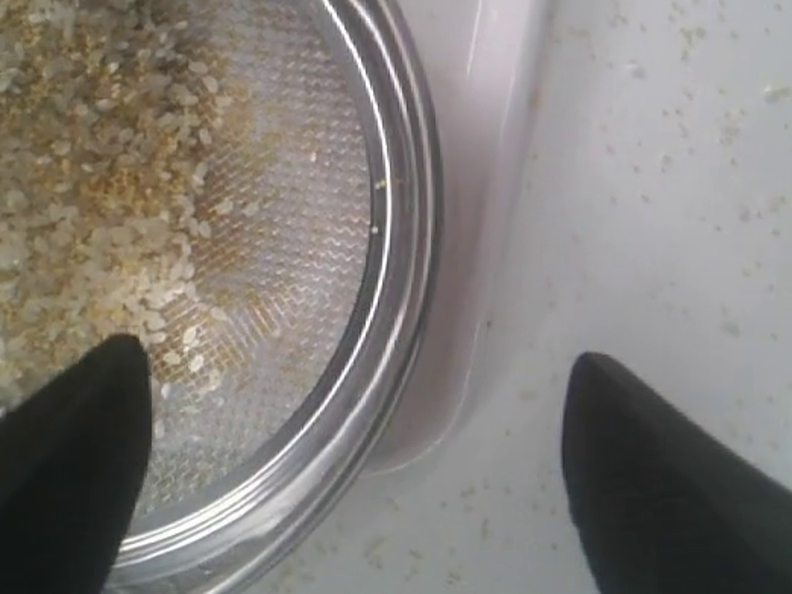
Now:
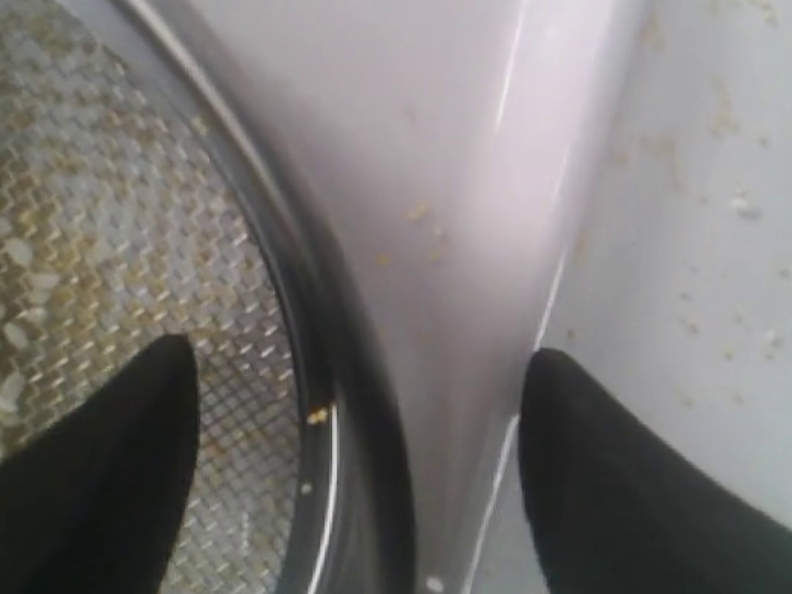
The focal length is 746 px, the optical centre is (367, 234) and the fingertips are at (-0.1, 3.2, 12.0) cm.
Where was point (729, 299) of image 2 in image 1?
[632, 130]
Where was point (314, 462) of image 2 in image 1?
[379, 211]
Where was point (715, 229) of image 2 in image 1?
[619, 83]
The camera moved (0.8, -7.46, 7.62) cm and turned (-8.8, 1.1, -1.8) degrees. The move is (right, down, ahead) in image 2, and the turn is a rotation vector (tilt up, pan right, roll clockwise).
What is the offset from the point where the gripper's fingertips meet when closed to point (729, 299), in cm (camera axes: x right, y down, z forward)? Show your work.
Match in image 1: (632, 130)
Lens distortion: small
With the camera's turn undone = (632, 130) rotated by (8.8, -1.1, 1.8) degrees = (629, 19)
Parallax in y = 19 - 299 = -280 px
Pixels from centre = 19 - 234 = -215 px
Depth = (focal length * move down - pixels from centre * move ahead) / parallax = (746 * (-7.46) - (-215) * 7.62) / (-280) = (-5565.16 - (-1638.3)) / (-280) = -3926.86 / (-280) = 14.0 cm
Right of the camera = (x - centre x) * depth / focal length = (729 - 367) * 14.0 / 746 = 6.8 cm
Down from the camera = (y - centre y) * depth / focal length = (299 - 234) * 14.0 / 746 = 1.2 cm
From the fingertips = (right, down, depth) - fingertips = (6.8, 1.2, 14.0) - (-0.1, 3.2, 12.0) = (6.9, -2.0, 2.0) cm
Would closing now pinch that exact spot? no
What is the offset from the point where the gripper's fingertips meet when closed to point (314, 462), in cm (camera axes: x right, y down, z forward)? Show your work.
Match in image 1: (379, 211)
Lens distortion: small
With the camera's turn undone = (379, 211) rotated by (8.8, -1.1, 1.8) degrees = (367, 95)
Parallax in y = 95 - 462 = -367 px
Pixels from centre = 95 - 234 = -139 px
Depth = (focal length * move down - pixels from centre * move ahead) / parallax = (746 * (-7.46) - (-139) * 7.62) / (-367) = (-5565.16 - (-1059.18)) / (-367) = -4505.98 / (-367) = 12.3 cm
Right of the camera = (x - centre x) * depth / focal length = (314 - 367) * 12.3 / 746 = -0.9 cm
Down from the camera = (y - centre y) * depth / focal length = (462 - 234) * 12.3 / 746 = 3.8 cm
From the fingertips = (right, down, depth) - fingertips = (-0.9, 3.8, 12.3) - (-0.1, 3.2, 12.0) = (-0.8, 0.6, 0.3) cm
Would closing now pinch that exact spot? yes
